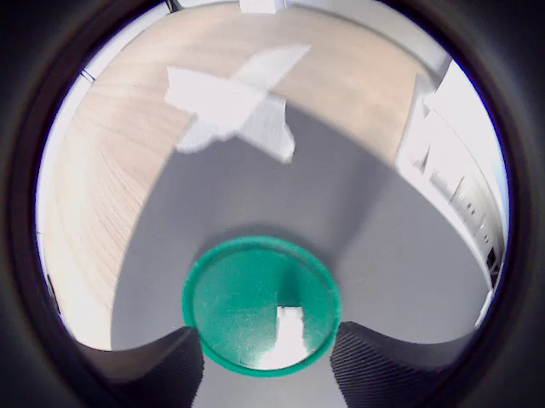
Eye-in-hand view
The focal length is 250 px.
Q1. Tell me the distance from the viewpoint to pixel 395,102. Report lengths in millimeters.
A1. About 120 mm from the camera.

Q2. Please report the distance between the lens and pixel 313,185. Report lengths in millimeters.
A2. Looks like 121 mm.

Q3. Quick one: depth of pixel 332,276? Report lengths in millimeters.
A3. Estimated at 117 mm.

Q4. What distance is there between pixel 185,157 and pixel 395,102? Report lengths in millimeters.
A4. It's about 138 mm.

